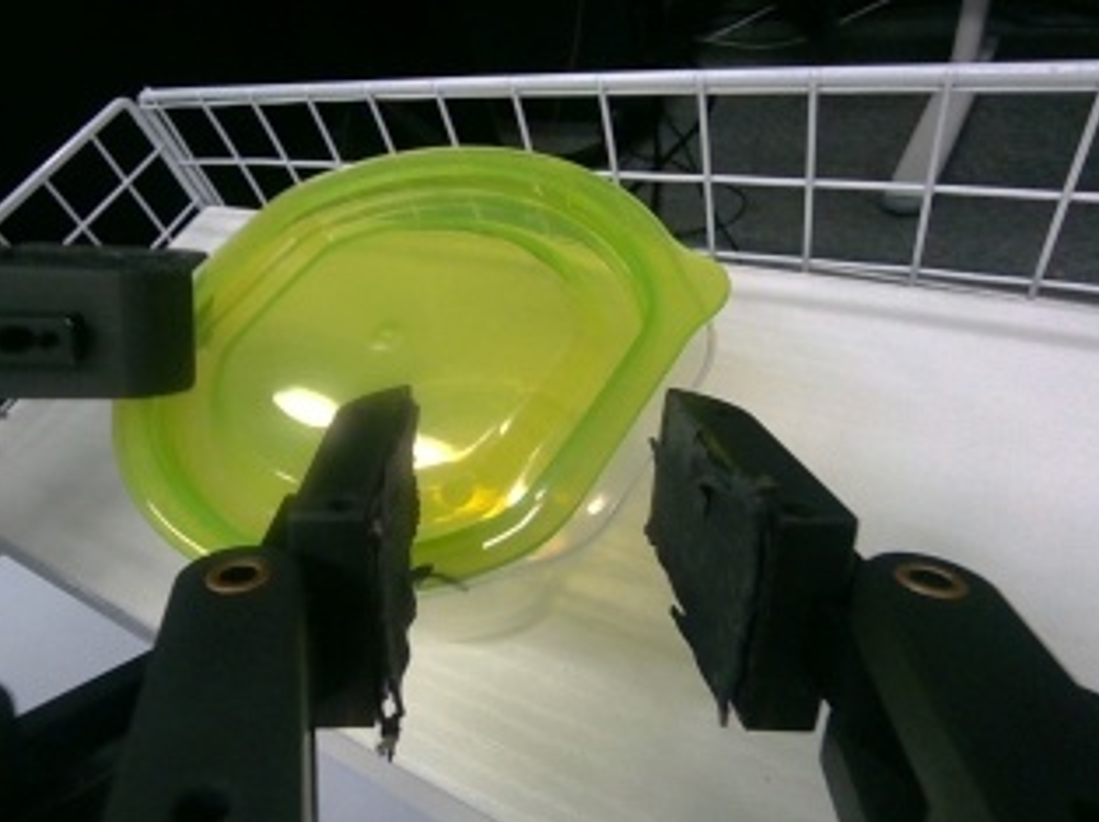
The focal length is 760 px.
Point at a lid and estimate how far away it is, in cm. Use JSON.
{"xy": [421, 351], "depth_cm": 14.2}
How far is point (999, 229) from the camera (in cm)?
123.8
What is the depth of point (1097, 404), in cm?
15.5
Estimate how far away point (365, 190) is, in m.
0.161
